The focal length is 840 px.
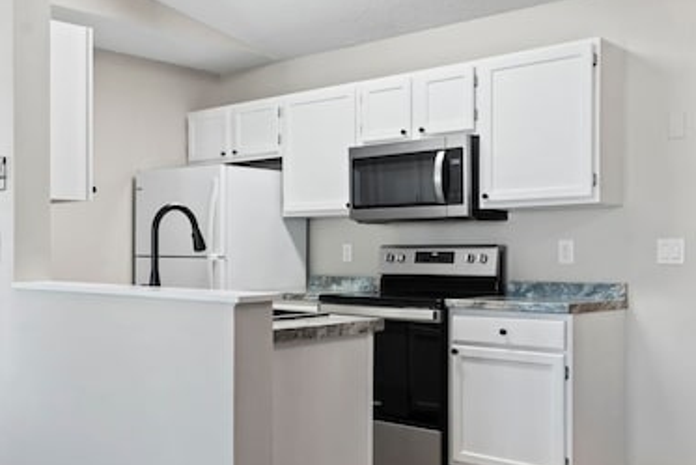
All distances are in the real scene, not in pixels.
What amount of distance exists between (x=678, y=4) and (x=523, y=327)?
1574 millimetres

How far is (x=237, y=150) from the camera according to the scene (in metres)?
5.20

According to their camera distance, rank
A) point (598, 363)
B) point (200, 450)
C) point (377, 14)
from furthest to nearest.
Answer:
1. point (377, 14)
2. point (598, 363)
3. point (200, 450)

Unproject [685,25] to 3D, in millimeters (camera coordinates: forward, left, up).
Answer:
(3930, -1459, 899)

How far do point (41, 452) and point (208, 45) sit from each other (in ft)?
9.20

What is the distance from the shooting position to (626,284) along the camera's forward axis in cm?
405

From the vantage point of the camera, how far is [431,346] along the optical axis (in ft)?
13.1

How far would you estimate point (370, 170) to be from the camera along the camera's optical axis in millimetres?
4521

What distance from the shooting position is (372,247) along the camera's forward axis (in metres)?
4.90

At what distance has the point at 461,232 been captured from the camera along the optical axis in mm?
4522

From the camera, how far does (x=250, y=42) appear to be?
505cm

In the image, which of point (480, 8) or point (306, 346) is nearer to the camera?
point (306, 346)

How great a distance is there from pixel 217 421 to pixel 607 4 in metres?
2.86

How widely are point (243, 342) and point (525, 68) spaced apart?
2.33 m

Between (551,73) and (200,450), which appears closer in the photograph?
(200,450)

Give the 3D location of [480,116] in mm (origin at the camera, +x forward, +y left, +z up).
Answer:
(4186, -626, 552)

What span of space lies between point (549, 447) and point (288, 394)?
1.58 meters

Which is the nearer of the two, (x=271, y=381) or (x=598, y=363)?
(x=271, y=381)

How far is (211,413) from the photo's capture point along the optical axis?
2.29 meters

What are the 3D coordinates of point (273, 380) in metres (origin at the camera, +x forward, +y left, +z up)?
(2.46, 0.22, -0.43)

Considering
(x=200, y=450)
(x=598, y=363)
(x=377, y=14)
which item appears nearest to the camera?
(x=200, y=450)

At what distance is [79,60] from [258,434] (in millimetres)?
2082

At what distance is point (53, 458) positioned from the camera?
9.33 ft
